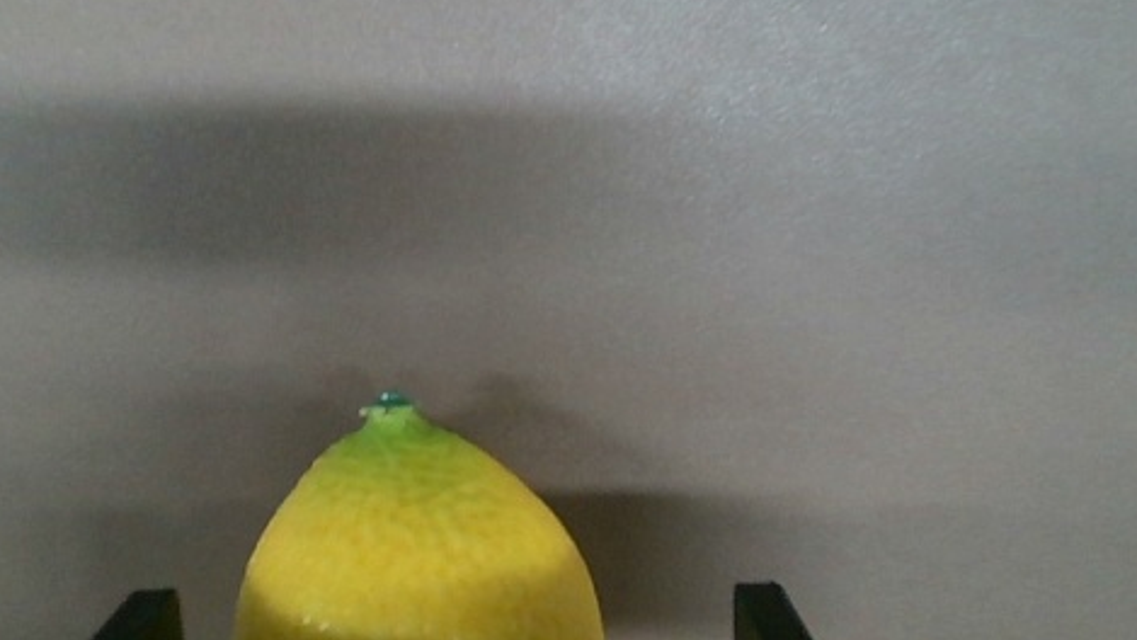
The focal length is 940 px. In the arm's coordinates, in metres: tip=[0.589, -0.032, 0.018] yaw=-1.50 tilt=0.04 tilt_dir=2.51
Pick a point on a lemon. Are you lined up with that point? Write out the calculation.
Lemon: pixel (423, 631)
Going straight down, the gripper lands at: (460, 599)
Offset right in the image ~ -0.003 m
Offset up in the image ~ 0.012 m (measured parallel to the ground, though from here the point appears below the landing spot)
Image right, in the arm's axes = (cos(yaw), sin(yaw)) = (cos(-1.50), sin(-1.50)) = (0.071, -0.997)
Image up, in the arm's axes = (-sin(yaw), cos(yaw)) = (0.997, 0.071)
Move = offset right * image right + offset up * image up = -0.003 * (0.071, -0.997) + 0.012 * (0.997, 0.071) = (0.012, 0.004) m
Target = tip + move = (0.589, -0.032) + (0.012, 0.004) = (0.601, -0.028) m
Length of the move = sqrt(0.012**2 + 0.004**2) = 0.013 m
Lined up (within 0.02 m)? 0.013 < 0.02, so yes
